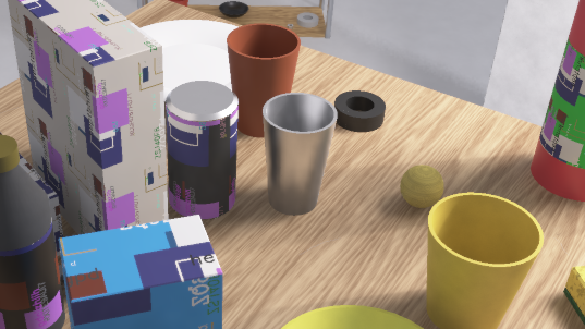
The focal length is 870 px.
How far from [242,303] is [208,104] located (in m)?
0.18

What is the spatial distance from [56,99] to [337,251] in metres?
0.29

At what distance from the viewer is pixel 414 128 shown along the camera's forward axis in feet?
3.24

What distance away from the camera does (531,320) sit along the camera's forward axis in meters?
0.76

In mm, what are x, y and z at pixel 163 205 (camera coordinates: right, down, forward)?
(-114, 36, 764)

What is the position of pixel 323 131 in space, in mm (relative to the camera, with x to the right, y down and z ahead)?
(27, -30, 786)

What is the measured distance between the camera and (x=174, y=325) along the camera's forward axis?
0.56 m

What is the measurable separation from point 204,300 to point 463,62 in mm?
2329

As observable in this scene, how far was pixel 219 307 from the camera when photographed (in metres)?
0.56

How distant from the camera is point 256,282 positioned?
2.526ft

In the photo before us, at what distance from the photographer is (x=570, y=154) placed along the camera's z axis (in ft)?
2.86

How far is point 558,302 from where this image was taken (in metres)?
0.78

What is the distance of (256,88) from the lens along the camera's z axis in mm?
907
